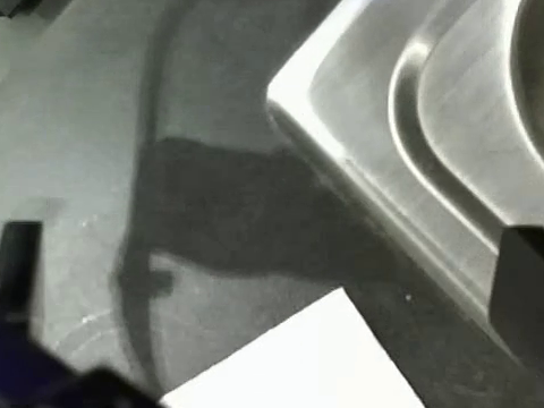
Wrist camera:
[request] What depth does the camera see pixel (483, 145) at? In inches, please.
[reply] approx. 9.5 inches
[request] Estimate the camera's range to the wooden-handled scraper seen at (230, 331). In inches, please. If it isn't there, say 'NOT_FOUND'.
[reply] NOT_FOUND
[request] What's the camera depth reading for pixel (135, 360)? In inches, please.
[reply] approx. 9.8 inches
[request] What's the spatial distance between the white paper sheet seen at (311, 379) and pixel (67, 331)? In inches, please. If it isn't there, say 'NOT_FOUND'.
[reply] approx. 2.9 inches
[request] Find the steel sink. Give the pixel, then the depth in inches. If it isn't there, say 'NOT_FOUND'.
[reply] (358, 67), 9.4 inches
